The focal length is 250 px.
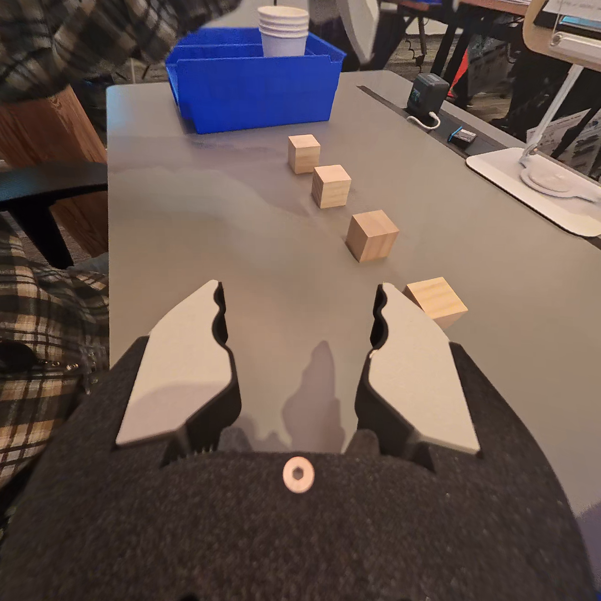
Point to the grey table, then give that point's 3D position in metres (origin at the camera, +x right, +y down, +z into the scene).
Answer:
(195,259), at (-0.117, -0.045, 0.282)

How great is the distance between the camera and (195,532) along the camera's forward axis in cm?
4.2

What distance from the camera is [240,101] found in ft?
1.415

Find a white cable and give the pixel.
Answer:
[428,128]

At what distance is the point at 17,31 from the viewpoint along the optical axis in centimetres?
24.4

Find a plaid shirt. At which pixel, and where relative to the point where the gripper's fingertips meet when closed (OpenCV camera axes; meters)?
[42,308], offset (-0.280, 0.018, 0.130)

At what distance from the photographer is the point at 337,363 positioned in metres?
0.222

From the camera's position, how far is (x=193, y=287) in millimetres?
260

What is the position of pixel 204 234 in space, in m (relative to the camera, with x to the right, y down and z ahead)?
(-0.117, -0.081, 0.307)

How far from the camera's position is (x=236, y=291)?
0.261 metres

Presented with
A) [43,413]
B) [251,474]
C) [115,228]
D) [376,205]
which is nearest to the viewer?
[251,474]

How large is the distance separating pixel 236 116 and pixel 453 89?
10.953 feet

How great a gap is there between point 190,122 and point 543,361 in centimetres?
63.8

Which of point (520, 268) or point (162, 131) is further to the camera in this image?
point (162, 131)

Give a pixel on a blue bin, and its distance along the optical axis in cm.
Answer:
[256,88], 42.4 cm

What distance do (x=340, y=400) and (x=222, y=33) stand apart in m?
0.707

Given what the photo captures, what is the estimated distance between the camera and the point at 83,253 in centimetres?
125.7

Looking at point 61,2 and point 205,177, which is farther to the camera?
point 205,177

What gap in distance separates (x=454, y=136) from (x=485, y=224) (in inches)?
9.99

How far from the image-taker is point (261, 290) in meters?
0.264

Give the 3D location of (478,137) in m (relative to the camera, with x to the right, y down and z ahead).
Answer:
(0.366, -0.335, 0.517)
